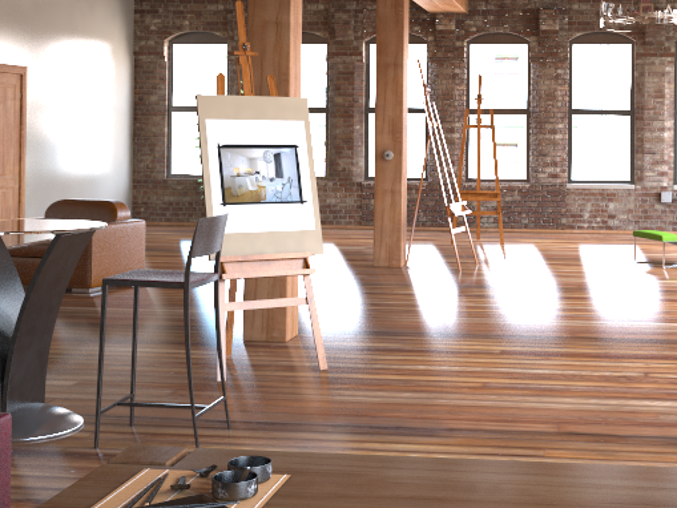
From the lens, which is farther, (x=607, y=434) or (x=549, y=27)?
(x=549, y=27)

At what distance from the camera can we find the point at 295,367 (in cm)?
697

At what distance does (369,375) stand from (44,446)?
1989 mm

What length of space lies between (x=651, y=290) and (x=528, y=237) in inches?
214

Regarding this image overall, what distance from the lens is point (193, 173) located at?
1771 centimetres

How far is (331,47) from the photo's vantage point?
665 inches

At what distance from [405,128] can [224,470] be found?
9.37 metres

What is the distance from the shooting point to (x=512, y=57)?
1654 cm

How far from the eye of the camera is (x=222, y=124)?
22.4ft

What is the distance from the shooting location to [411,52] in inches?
663

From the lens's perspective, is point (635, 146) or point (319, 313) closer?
point (319, 313)

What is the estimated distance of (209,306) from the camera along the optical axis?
9424 mm

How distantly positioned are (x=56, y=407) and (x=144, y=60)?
40.9 ft

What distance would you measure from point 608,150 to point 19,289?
11.9 metres

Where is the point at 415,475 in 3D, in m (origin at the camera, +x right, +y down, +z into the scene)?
(0.18, 0.51, 2.82)

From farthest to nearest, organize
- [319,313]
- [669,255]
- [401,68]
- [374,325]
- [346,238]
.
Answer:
[346,238]
[669,255]
[401,68]
[319,313]
[374,325]

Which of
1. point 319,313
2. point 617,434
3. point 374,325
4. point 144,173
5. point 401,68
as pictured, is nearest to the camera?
point 617,434

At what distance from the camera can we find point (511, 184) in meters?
16.5

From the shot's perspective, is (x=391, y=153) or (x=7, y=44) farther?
(x=7, y=44)

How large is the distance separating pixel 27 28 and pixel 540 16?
6726 millimetres

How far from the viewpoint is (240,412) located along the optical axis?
588cm

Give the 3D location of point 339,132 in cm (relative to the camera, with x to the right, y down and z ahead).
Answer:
(2, -175, 1702)

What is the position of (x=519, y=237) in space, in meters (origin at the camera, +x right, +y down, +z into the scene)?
(2.40, -0.21, 15.63)
